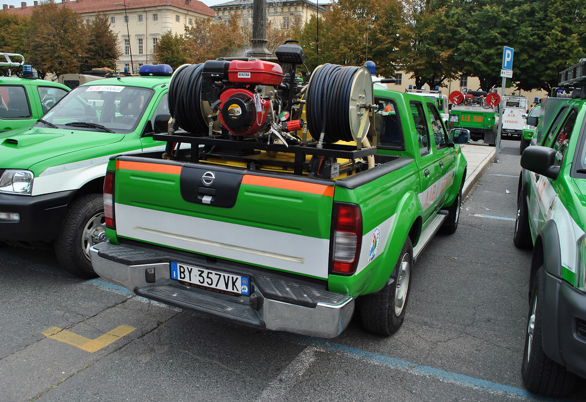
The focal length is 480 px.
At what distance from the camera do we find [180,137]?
145 inches

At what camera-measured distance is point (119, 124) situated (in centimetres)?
549

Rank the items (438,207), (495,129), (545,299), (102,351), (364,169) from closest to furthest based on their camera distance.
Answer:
(545,299) → (102,351) → (364,169) → (438,207) → (495,129)

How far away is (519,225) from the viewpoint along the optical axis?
6.00m

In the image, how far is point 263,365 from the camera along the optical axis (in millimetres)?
3285

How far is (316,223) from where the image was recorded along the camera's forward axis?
9.21ft

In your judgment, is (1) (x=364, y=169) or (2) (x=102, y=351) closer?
(2) (x=102, y=351)

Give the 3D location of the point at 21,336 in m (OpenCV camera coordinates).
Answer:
(-2.04, 1.01, 3.59)

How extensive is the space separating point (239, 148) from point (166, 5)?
73.4 metres

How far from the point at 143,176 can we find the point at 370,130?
7.05 ft

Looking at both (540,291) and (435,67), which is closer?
(540,291)

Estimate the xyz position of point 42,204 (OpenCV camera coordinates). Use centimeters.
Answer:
(-226, 3, 431)

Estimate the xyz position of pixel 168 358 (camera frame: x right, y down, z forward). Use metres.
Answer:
(-0.87, 1.09, 3.35)

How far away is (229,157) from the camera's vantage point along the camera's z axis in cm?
389

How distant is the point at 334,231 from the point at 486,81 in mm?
41391

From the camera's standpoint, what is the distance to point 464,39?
37.4m

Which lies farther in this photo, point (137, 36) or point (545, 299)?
point (137, 36)

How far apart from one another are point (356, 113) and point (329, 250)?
1077 mm

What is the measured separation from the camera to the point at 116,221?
11.6 ft

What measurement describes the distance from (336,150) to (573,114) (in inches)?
96.5

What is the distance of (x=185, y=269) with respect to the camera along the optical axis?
127 inches

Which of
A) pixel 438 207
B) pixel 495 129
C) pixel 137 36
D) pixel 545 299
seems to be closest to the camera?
pixel 545 299

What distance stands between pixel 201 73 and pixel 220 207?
118cm
